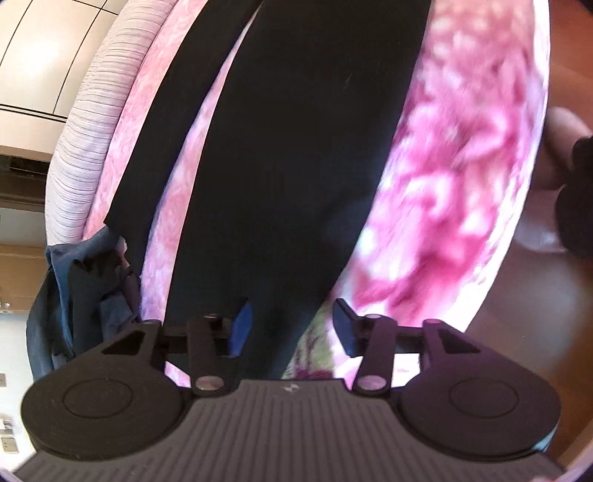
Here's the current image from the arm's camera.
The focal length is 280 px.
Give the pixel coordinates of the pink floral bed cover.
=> (452, 192)
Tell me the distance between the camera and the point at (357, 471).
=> It's 0.035 m away.
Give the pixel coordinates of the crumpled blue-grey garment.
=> (74, 296)
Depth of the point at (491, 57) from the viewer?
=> Depth: 0.109 m.
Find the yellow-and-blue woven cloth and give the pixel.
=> I can't answer that: there isn't a yellow-and-blue woven cloth in the photo.
